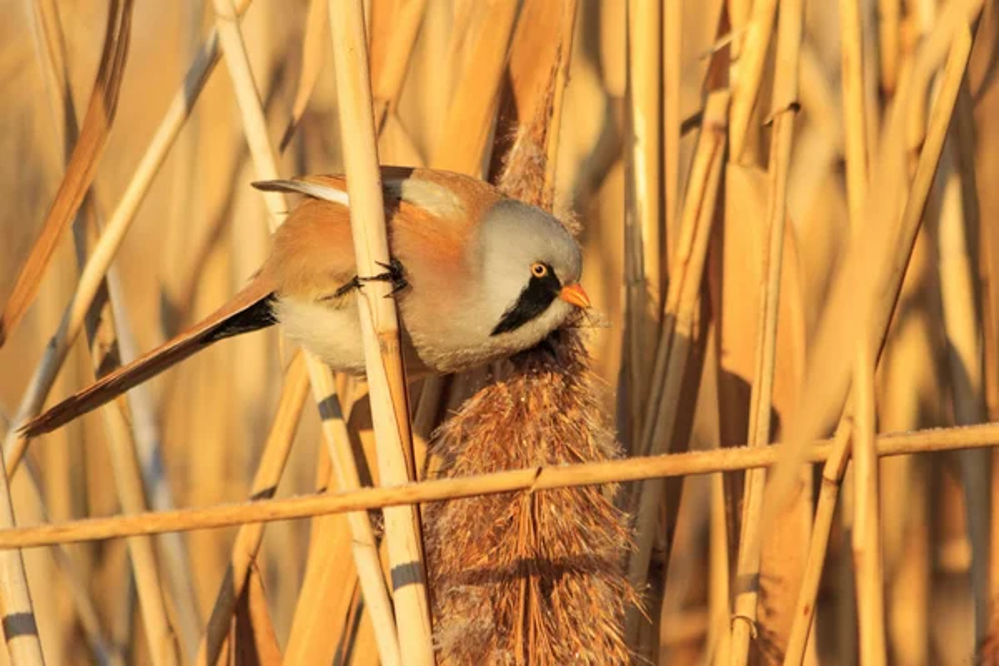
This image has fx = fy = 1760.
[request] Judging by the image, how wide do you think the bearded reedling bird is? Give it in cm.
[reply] About 5cm across.
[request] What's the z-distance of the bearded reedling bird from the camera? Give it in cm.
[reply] 39cm or so.
